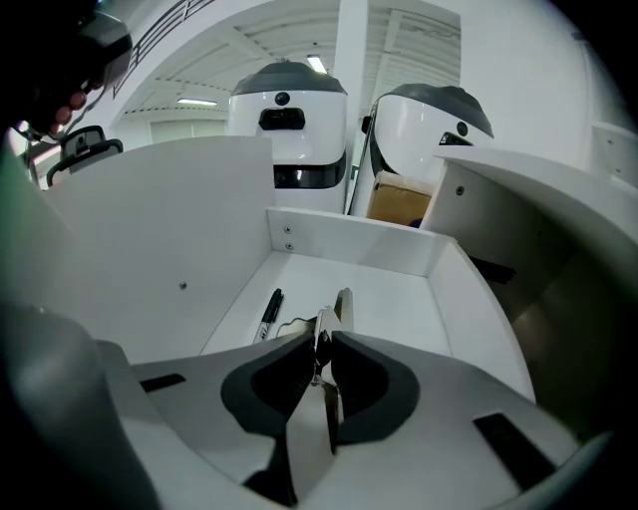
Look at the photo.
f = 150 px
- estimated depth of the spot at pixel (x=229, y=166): 0.135 m
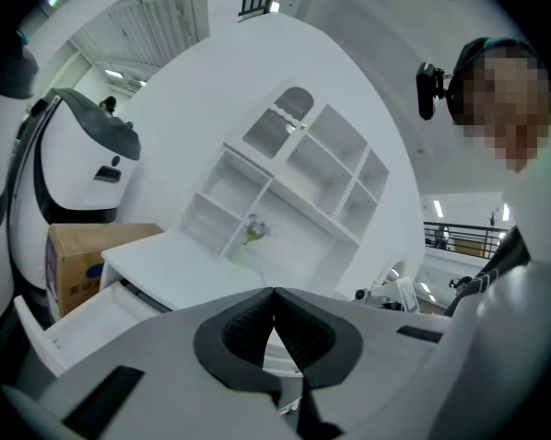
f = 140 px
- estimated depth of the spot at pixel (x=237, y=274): 0.679 m
